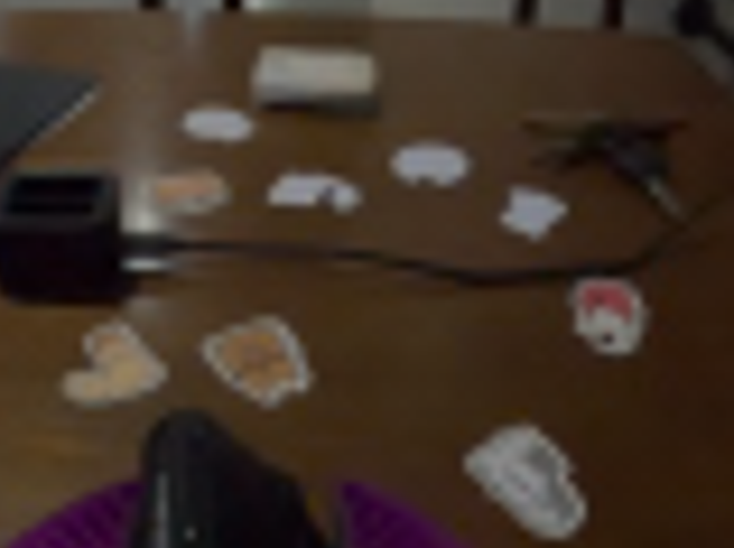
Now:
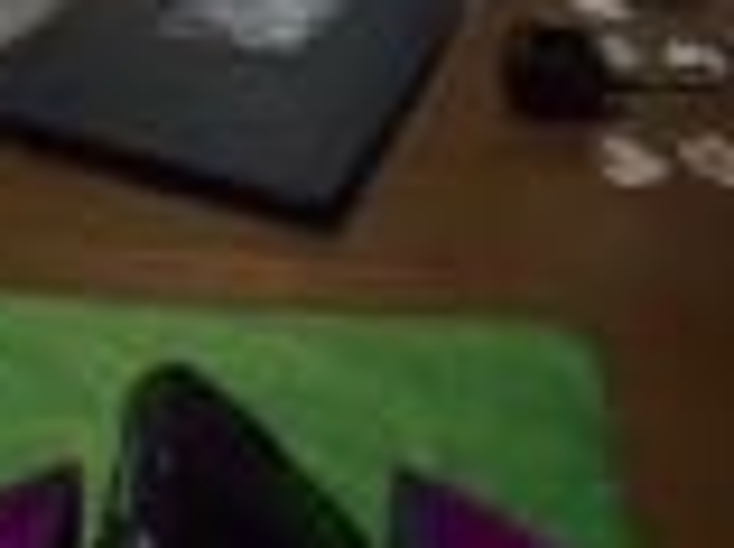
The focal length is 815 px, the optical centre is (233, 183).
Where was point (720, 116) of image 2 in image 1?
[295, 287]
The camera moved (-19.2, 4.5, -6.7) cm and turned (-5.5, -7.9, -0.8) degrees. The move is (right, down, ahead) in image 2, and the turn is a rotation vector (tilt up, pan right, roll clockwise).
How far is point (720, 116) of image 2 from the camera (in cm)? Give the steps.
Match in image 1: (295, 287)
Lens distortion: too large to triangulate
Depth ≈ 38.4 cm
